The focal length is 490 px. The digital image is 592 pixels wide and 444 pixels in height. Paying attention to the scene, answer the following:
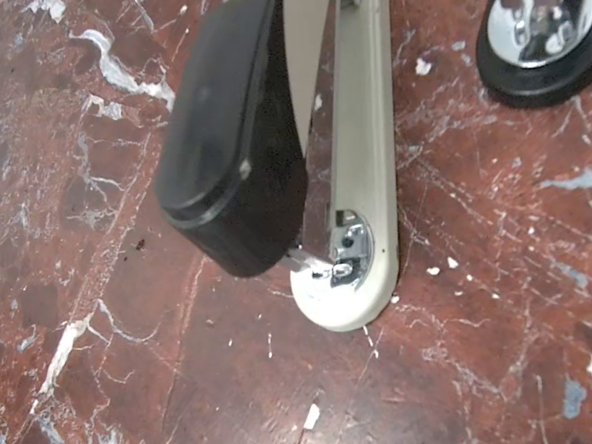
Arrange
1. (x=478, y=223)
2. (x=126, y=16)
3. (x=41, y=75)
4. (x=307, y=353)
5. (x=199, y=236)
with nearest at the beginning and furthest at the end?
(x=199, y=236)
(x=478, y=223)
(x=307, y=353)
(x=126, y=16)
(x=41, y=75)

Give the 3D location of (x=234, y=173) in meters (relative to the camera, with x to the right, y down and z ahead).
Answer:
(-0.012, -0.009, 0.105)

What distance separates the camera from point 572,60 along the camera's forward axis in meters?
0.128

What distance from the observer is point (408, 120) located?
163 millimetres

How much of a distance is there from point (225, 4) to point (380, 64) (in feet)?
0.176

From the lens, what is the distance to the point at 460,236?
5.51 inches

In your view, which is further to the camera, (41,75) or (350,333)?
(41,75)

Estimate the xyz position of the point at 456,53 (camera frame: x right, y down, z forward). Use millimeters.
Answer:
(52, -50, 159)

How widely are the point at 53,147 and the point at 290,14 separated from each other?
20.8 centimetres

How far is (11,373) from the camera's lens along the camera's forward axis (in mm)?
258

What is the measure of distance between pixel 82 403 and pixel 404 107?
0.584 feet

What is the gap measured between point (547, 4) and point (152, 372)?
0.588 ft

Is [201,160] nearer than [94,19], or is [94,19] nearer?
[201,160]

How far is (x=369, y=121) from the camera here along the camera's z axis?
159mm

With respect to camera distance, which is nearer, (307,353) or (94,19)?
(307,353)

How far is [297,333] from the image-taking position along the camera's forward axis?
16.5cm

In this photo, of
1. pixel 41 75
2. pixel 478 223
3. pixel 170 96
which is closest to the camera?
pixel 478 223

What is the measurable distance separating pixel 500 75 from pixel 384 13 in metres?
0.053

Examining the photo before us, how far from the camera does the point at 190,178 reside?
0.109m

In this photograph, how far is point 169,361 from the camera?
19.6 cm

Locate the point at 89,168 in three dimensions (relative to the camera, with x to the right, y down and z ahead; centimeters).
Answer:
(-10.2, -2.3, 26.8)

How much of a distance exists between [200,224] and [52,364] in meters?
0.175

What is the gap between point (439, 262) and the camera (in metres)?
0.141
